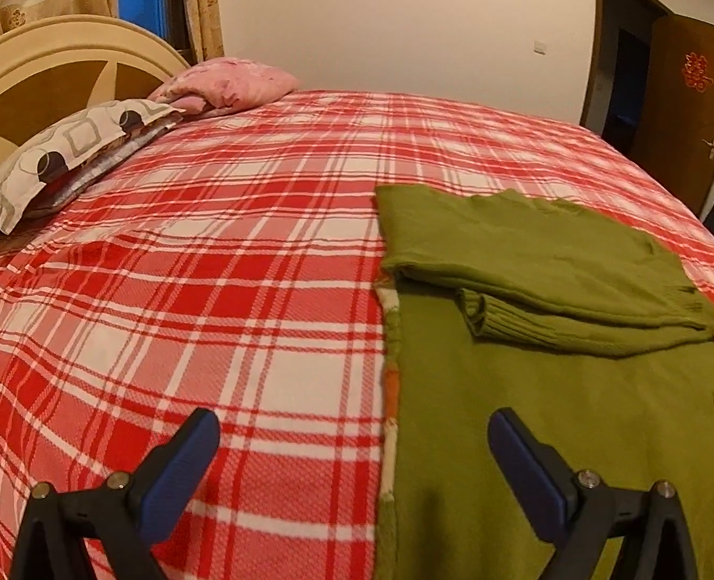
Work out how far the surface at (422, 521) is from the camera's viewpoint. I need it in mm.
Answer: 113
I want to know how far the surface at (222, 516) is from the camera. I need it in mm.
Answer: 114
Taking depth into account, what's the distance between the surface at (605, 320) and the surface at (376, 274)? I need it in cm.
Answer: 19.2
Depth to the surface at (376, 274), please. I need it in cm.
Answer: 24.3
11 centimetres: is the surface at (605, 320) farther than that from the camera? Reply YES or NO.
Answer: YES
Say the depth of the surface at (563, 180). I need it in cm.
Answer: 45.0
